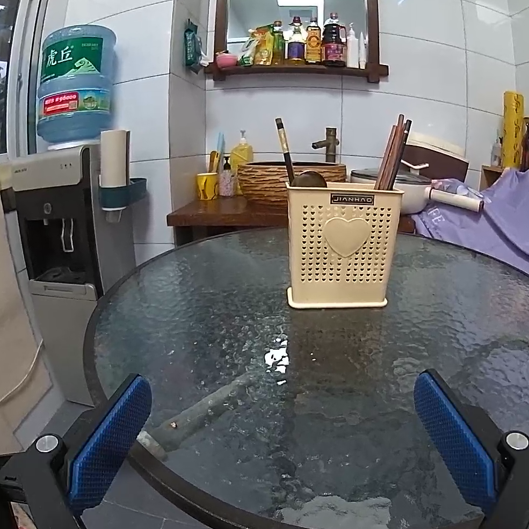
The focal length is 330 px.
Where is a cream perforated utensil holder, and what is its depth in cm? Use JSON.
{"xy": [345, 246], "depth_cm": 39.3}
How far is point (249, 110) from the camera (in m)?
1.28
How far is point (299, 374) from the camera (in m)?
0.31
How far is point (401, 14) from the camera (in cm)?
104.8
